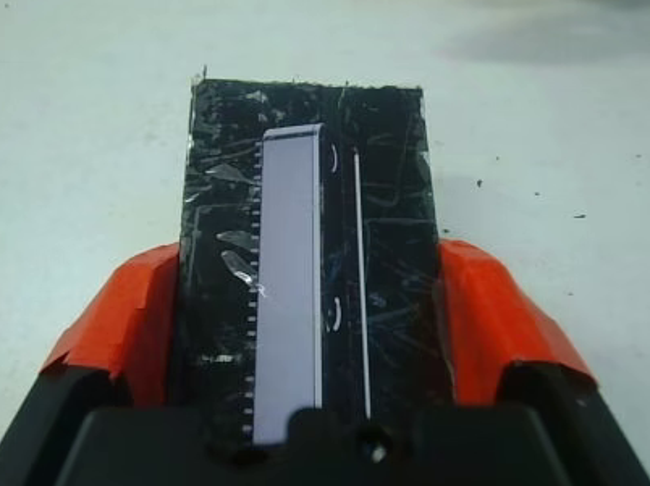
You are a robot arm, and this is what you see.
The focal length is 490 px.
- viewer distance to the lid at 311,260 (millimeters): 110
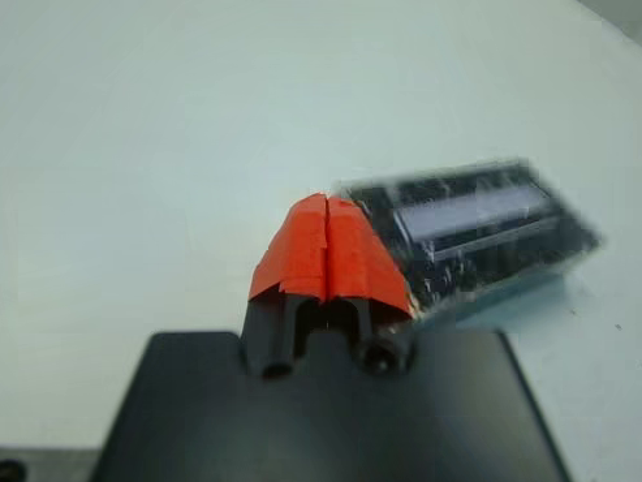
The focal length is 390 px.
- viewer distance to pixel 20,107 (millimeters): 157
